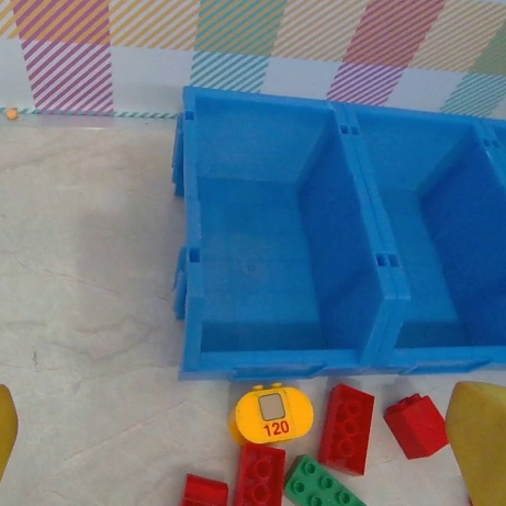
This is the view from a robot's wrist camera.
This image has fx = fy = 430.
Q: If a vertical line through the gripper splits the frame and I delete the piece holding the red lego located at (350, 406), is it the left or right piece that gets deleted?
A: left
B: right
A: B
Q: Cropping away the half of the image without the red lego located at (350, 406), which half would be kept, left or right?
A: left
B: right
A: B
